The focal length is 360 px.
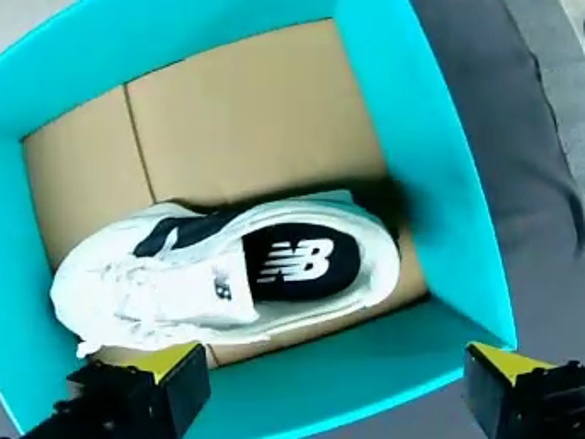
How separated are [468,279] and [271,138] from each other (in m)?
0.196

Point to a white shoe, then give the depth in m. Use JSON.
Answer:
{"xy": [223, 276], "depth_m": 0.211}

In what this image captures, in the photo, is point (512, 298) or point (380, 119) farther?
point (512, 298)

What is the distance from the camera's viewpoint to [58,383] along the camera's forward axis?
253 millimetres

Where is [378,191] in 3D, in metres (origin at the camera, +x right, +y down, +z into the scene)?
(0.075, -0.025, 0.307)

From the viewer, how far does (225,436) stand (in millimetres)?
193

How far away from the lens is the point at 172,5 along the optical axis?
21.0 cm

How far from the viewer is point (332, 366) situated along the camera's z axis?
0.248 m

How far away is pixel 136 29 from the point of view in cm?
22.2

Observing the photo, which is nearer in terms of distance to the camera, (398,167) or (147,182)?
(398,167)

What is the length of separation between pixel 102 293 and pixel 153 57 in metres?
0.197

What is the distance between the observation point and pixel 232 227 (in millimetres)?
217

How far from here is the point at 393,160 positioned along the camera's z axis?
0.937 feet

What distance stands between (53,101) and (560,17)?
58.1 cm

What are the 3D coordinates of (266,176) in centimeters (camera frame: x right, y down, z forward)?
(-2.3, -3.7, 30.5)

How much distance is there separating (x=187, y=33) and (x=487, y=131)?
0.962 ft

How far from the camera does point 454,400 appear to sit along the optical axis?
0.324 metres
